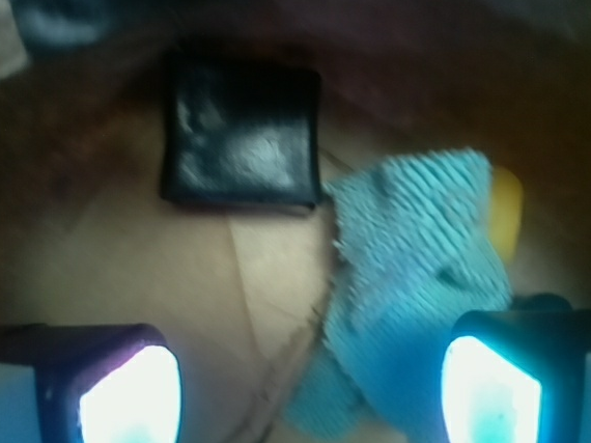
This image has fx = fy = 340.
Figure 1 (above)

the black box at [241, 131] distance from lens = 114mm.
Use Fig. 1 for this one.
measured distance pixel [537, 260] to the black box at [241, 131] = 122mm.
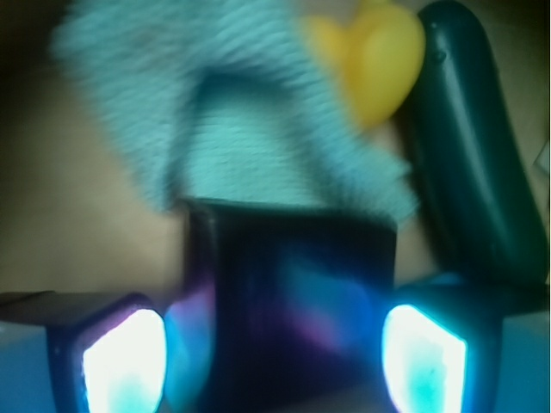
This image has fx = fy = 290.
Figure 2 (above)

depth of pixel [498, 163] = 78mm.
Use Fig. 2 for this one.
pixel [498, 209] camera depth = 76mm.
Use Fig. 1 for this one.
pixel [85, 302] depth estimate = 119mm.
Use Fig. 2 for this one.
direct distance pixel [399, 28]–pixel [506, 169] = 52mm.
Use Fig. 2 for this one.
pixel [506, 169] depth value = 77mm.
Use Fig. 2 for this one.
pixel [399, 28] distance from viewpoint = 80mm.
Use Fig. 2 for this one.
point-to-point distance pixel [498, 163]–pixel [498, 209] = 14mm.
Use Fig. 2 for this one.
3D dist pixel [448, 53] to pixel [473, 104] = 17mm.
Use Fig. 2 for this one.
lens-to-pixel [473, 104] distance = 79mm.
